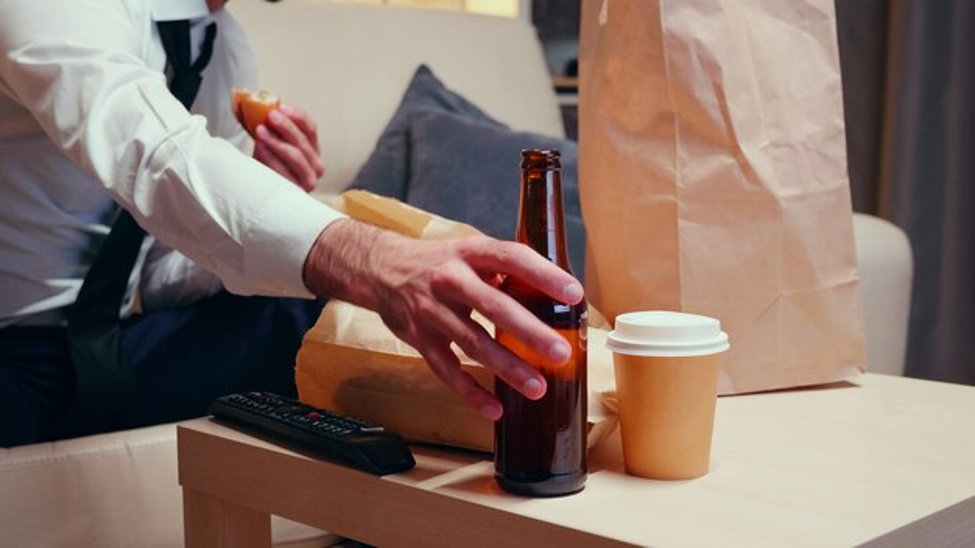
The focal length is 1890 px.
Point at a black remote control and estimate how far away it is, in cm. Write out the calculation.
Position in the image: (318, 430)
Endpoints: (214, 400), (415, 461)
Size in pixels = √((415 - 214)² + (461 - 400)²) = 210 px
True size ≈ 15.4 cm
Depth = focal length · true size / size in pixels = 1890 · 15.4 / 210 = 138.6 cm
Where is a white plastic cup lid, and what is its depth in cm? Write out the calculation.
Position in the image: (667, 333)
Endpoints: (609, 333), (726, 335)
Size in pixels = √((726 - 609)² + (335 - 333)²) = 117 px
True size ≈ 8.0 cm
Depth = focal length · true size / size in pixels = 1890 · 8.0 / 117 = 129.2 cm
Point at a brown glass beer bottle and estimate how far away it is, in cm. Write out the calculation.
Position in the image: (563, 405)
Endpoints: (544, 153), (544, 495)
Size in pixels = 495 - 153 = 342 px
True size ≈ 23.1 cm
Depth = focal length · true size / size in pixels = 1890 · 23.1 / 342 = 127.7 cm
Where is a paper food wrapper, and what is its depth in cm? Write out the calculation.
Position in the image: (410, 385)
Endpoints: (298, 363), (615, 419)
Size in pixels = √((615 - 298)² + (419 - 363)²) = 322 px
True size ≈ 24.5 cm
Depth = focal length · true size / size in pixels = 1890 · 24.5 / 322 = 143.8 cm
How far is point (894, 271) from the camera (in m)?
2.60
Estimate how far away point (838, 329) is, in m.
1.63
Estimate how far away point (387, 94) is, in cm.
278.6
